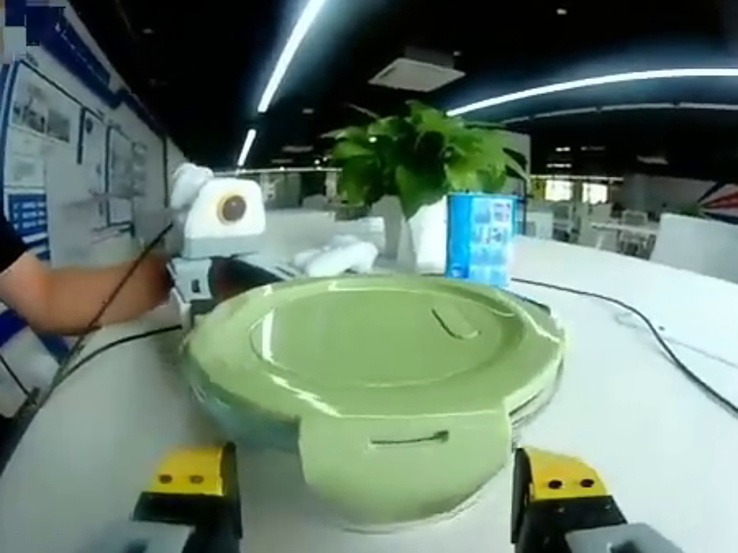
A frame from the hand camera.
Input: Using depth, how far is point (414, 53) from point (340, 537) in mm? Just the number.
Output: 4037
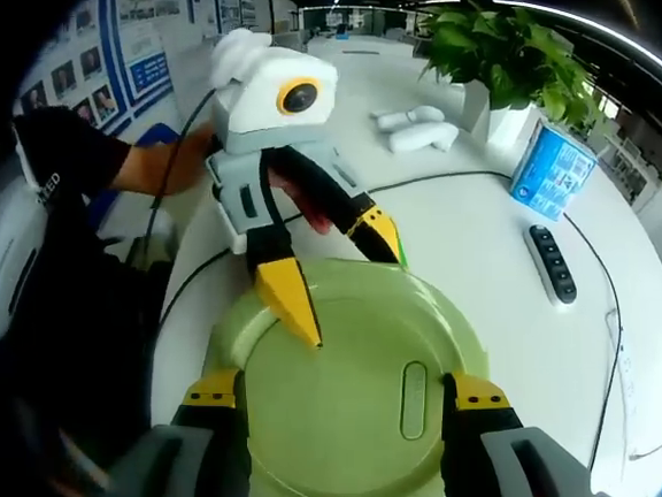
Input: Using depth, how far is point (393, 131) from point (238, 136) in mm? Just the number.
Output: 337
